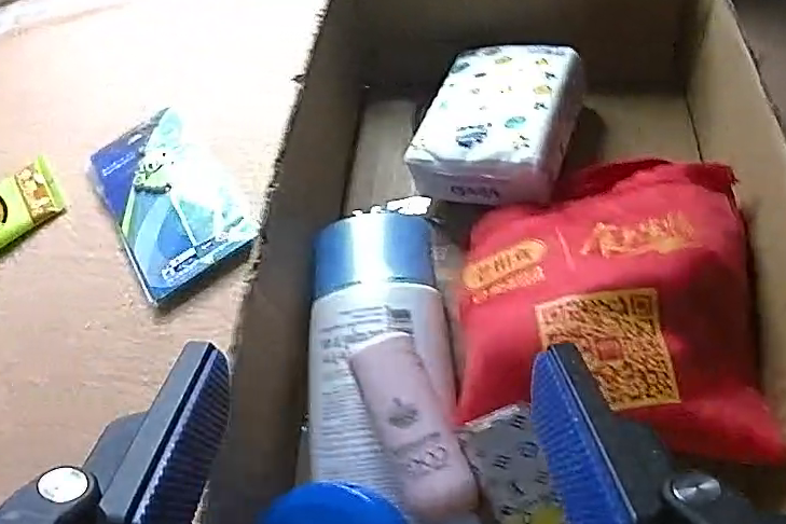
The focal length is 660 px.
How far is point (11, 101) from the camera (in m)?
0.374
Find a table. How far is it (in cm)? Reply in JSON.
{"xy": [30, 107], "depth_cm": 36.8}
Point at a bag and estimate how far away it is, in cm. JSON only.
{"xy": [612, 290], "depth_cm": 18.2}
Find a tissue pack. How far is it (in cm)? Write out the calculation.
Pixel: (499, 123)
Opposite edges: (432, 101), (568, 145)
Size in pixels = sqrt((568 - 432)**2 + (145 - 101)**2) = 143 px
Physical size ~ 5.7 cm
Distance = focal length * physical size / size in pixels = 660 * 5.7 / 143 = 26.3 cm
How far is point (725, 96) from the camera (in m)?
0.241
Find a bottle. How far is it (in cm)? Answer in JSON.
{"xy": [375, 301], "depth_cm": 21.4}
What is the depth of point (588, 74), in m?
0.302
